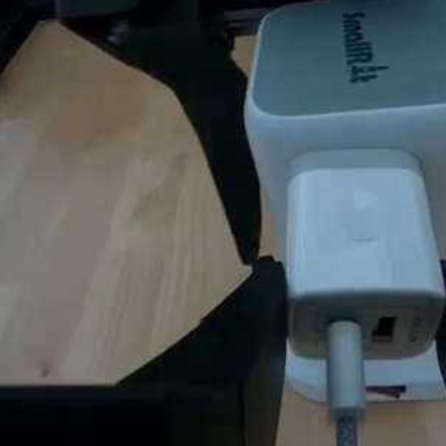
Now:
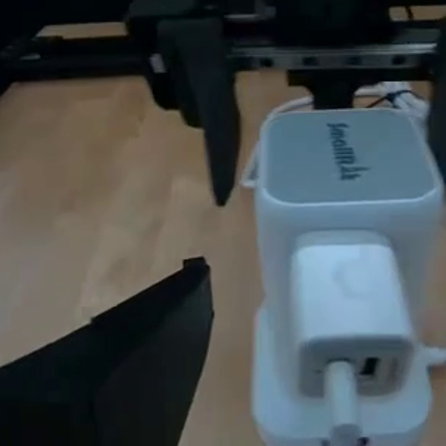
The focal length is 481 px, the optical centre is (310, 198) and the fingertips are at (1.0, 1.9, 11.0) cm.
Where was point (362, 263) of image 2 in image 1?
[376, 192]
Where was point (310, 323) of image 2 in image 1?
[302, 275]
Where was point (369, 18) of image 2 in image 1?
out of view
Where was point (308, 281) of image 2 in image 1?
[304, 218]
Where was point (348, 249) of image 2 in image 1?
[360, 174]
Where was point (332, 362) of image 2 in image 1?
[335, 321]
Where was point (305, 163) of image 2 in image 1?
[308, 64]
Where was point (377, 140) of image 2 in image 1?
[404, 30]
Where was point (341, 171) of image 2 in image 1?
[352, 72]
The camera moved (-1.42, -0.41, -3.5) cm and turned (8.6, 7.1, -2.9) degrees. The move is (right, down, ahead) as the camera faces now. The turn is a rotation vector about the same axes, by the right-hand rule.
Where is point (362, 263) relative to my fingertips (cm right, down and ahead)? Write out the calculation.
Match in image 1: (376, 192)
Lens distortion: small
Without the rotation = (376, 192) rotated by (-8.6, -7.1, 2.9) degrees = (315, 266)
Shift in x = 315 - 362 = -47 px
Pixels from centre = 315 - 310 = 5 px
Depth = (focal length · move right - pixels from centre · move ahead) / shift = (481 · (-1.42) - 5 · (-3.5)) / (-47) = (-683.02 - (-17.5)) / (-47) = -665.52 / (-47) = 14.2 cm
Right of the camera = (x - centre x) · depth / focal length = (362 - 310) · 14.2 / 481 = 1.5 cm
Down from the camera = (y - centre y) · depth / focal length = (263 - 198) · 14.2 / 481 = 1.9 cm
From the fingertips = (right, down, depth) - fingertips = (1.5, 1.9, 14.2) - (1.0, 1.9, 11.0) = (0.5, 0.0, 3.2) cm
Between the fingers? no
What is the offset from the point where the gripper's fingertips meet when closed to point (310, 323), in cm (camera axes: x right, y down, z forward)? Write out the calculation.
Match in image 1: (302, 275)
Lens distortion: small
Without the rotation = (302, 275) rotated by (-8.6, -7.1, 2.9) degrees = (234, 351)
Shift in x = 234 - 310 = -76 px
Pixels from centre = 234 - 310 = -76 px
Depth = (focal length · move right - pixels from centre · move ahead) / shift = (481 · (-1.42) - (-76) · (-3.5)) / (-76) = (-683.02 - 266) / (-76) = -949.02 / (-76) = 12.5 cm
Right of the camera = (x - centre x) · depth / focal length = (310 - 310) · 12.5 / 481 = 0.0 cm
Down from the camera = (y - centre y) · depth / focal length = (323 - 198) · 12.5 / 481 = 3.2 cm
From the fingertips = (right, down, depth) - fingertips = (0.0, 3.2, 12.5) - (1.0, 1.9, 11.0) = (-1.0, 1.3, 1.5) cm
Between the fingers? maybe
